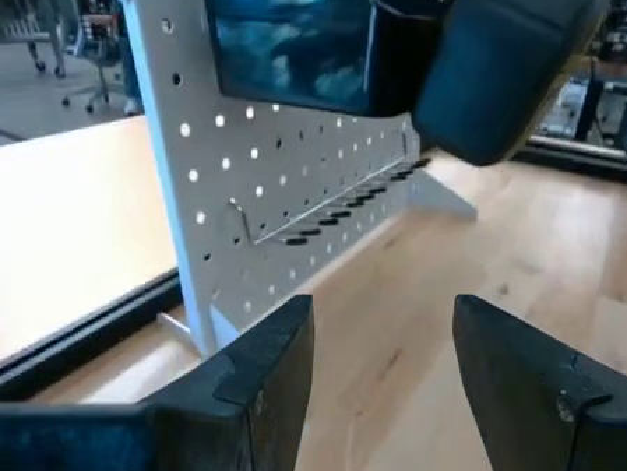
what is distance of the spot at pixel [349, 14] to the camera 177 mm.
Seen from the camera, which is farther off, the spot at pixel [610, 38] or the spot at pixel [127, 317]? The spot at pixel [610, 38].
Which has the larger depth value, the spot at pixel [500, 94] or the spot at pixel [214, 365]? The spot at pixel [500, 94].
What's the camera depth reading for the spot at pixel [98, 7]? 3286 mm.
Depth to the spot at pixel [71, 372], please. 300 mm.
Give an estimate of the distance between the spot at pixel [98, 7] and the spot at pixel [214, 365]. 3896 mm.
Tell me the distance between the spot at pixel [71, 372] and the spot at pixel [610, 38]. 587 mm.
